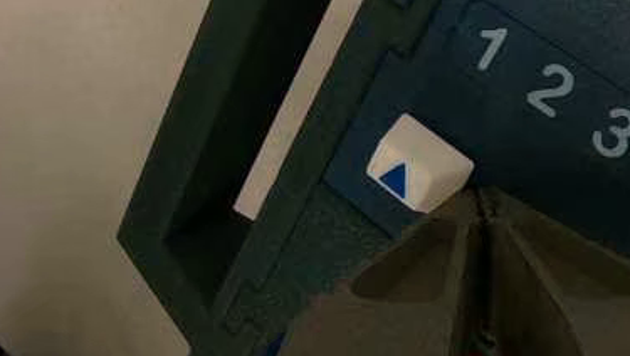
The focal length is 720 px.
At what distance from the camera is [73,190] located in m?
0.364

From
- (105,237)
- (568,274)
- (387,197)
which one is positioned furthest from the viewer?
(105,237)

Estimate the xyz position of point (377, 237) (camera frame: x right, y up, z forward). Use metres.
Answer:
(0.015, -0.013, 0.164)

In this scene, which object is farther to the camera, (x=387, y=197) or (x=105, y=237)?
(x=105, y=237)

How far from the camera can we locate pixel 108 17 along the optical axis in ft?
1.058

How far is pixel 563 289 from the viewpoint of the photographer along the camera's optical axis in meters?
0.088

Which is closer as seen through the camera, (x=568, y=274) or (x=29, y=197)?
(x=568, y=274)

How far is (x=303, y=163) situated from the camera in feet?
0.563

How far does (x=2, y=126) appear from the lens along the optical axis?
384mm

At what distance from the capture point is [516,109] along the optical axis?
13.8cm

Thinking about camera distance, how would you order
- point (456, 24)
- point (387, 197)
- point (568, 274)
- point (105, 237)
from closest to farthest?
point (568, 274) < point (456, 24) < point (387, 197) < point (105, 237)

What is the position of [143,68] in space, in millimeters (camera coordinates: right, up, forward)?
(-72, 48, 318)

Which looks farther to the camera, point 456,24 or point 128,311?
point 128,311

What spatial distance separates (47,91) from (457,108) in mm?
263

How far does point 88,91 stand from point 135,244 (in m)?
0.152

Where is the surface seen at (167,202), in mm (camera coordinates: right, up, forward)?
(-38, -6, 200)

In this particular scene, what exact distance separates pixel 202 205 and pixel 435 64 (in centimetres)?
8.9

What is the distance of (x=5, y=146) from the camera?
385 mm

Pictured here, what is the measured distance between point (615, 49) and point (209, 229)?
0.128 metres

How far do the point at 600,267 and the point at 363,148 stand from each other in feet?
0.244

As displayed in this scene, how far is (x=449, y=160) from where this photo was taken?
14.5 centimetres

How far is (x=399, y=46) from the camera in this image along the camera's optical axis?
5.86 inches

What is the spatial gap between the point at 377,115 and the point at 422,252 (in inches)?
2.21
